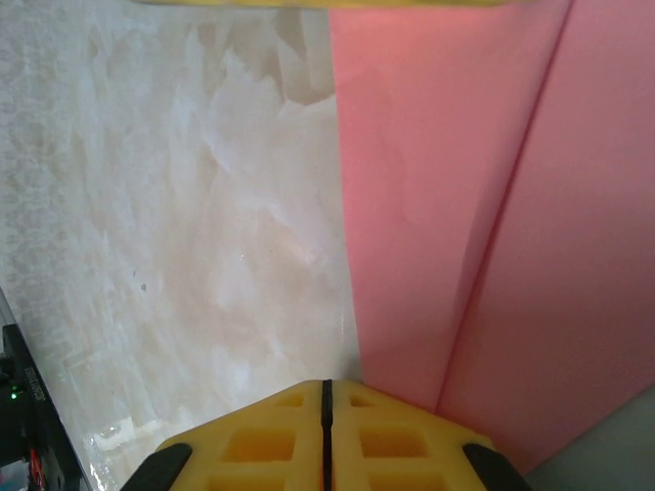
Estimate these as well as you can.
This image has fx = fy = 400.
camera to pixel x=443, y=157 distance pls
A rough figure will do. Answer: Roughly 7 centimetres.
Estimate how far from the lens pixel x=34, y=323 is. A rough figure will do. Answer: It's about 33 centimetres away.
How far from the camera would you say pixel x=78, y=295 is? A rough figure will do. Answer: Close to 23 centimetres.
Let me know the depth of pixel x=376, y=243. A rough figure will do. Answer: About 8 centimetres from the camera.
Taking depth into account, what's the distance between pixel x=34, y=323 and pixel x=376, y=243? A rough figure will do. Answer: 36 centimetres
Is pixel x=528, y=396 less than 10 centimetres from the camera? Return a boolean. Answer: True
